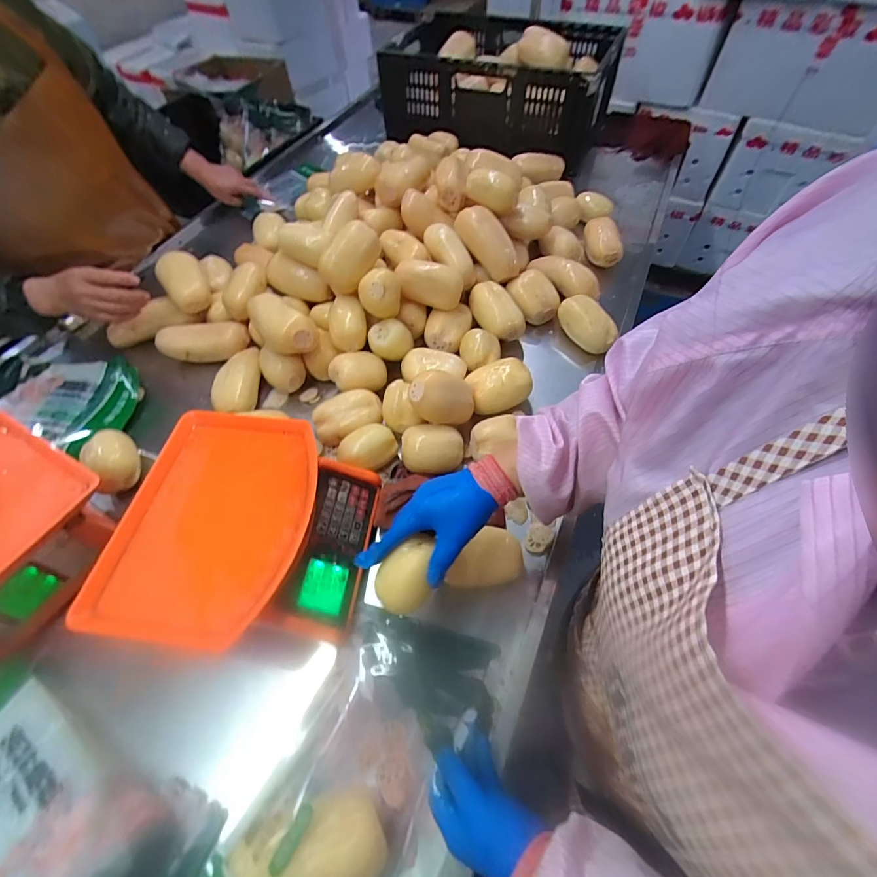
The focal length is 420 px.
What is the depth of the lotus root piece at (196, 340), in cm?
79.2
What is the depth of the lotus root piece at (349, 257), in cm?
72.0
